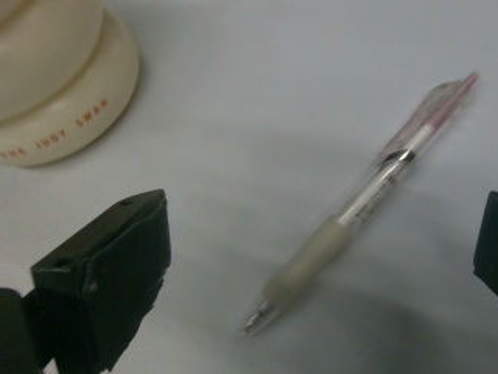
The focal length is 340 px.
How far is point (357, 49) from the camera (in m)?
0.180
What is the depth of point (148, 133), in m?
0.175
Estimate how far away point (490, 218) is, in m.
0.085
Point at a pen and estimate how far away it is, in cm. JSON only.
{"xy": [330, 237], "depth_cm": 12.9}
